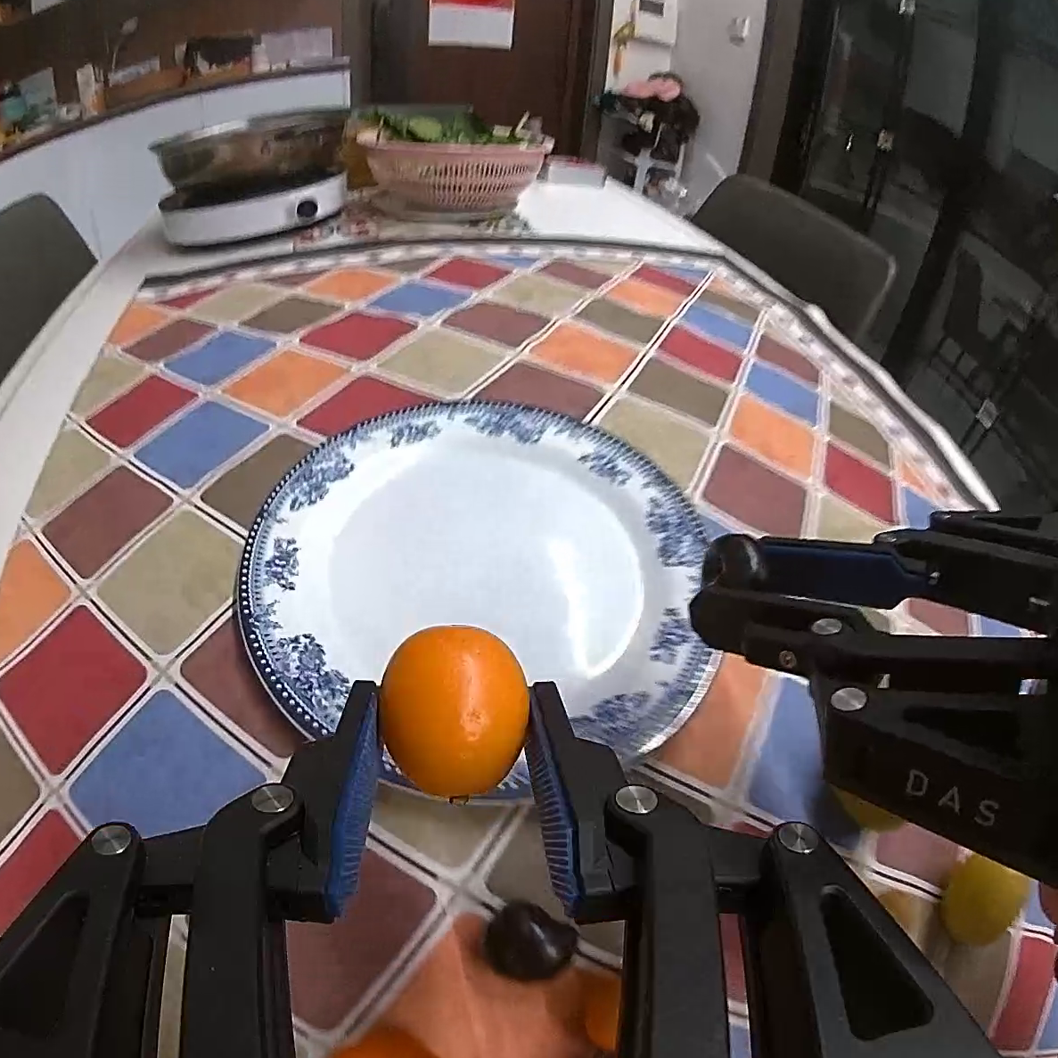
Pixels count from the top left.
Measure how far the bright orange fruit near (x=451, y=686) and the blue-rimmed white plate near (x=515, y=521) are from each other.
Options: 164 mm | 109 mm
164 mm
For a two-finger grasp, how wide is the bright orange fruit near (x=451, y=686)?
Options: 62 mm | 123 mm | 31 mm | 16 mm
31 mm
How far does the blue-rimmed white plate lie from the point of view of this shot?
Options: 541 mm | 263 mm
263 mm
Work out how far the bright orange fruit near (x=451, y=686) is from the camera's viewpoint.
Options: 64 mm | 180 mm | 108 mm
108 mm
